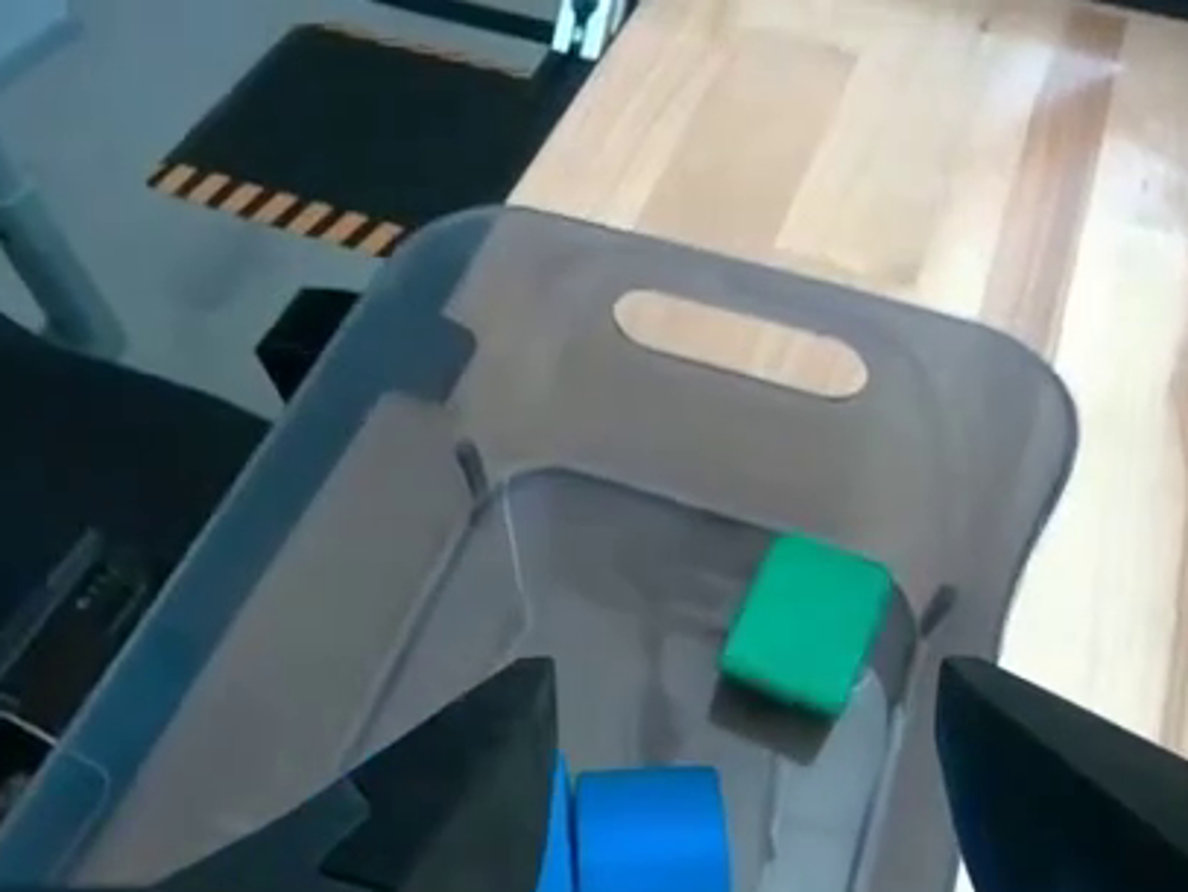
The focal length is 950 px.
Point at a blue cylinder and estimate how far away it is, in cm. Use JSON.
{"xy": [648, 808], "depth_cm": 18.7}
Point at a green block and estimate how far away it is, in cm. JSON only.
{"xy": [806, 627], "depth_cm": 21.2}
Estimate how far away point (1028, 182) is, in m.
0.324
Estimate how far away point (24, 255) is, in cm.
69.0
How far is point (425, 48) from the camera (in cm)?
160.9
